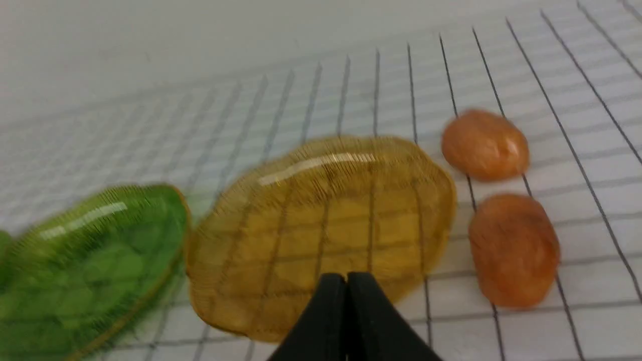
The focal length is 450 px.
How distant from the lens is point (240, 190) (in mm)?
488

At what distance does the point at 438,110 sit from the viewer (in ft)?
1.785

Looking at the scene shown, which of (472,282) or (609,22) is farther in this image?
(609,22)

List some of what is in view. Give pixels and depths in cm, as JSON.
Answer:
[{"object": "amber plate", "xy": [321, 225], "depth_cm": 45.0}, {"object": "potatoes", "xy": [514, 248], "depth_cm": 30.3}]

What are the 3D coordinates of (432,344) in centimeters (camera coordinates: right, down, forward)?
(7.4, 11.3, 33.1)

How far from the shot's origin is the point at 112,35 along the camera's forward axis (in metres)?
0.772

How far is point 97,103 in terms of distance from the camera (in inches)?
34.57

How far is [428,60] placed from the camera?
0.641 meters

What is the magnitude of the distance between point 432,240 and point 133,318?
0.934ft

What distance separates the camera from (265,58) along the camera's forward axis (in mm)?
775

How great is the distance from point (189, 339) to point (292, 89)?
0.413 metres

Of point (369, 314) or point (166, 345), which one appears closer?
point (369, 314)

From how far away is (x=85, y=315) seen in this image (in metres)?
0.456

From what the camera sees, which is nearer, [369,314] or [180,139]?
[369,314]

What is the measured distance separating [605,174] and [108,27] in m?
0.755

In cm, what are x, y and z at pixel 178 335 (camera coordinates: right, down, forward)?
(-13.5, 13.0, 40.4)

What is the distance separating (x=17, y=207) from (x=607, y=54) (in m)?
0.814

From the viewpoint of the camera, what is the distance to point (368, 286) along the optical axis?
0.105 metres
